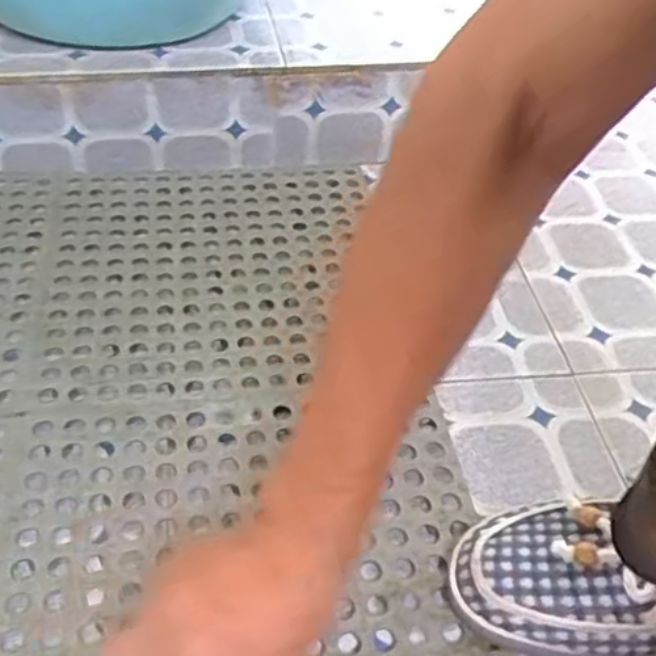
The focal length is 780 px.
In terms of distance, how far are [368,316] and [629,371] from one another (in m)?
0.342

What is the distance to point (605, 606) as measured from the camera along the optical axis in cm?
42.2

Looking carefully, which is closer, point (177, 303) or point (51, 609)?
point (51, 609)

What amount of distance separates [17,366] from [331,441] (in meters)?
0.305

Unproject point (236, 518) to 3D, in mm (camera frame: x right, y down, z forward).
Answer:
(-56, 117, 487)

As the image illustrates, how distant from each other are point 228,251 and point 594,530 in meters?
0.375

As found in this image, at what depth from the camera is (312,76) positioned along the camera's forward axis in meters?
0.725

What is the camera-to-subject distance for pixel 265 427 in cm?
53.9

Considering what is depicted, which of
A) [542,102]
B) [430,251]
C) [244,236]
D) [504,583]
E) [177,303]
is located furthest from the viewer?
[244,236]

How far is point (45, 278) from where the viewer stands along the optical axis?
637 mm

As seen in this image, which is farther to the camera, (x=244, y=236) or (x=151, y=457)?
(x=244, y=236)

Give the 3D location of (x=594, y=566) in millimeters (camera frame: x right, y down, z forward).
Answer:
(142, 126, 431)

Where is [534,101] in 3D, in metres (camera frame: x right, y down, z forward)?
(0.078, -0.086, 0.294)

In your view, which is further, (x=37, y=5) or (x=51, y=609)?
(x=37, y=5)

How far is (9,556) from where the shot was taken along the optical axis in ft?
1.502

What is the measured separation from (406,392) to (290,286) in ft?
1.012

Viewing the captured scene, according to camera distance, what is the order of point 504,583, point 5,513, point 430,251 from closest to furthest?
1. point 430,251
2. point 504,583
3. point 5,513

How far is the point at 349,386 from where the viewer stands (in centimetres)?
35.5

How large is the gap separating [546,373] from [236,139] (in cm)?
36.9

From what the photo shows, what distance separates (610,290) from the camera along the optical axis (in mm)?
674

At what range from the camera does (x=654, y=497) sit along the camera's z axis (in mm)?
299

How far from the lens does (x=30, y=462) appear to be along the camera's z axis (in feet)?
1.662

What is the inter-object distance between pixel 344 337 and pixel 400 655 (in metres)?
0.197
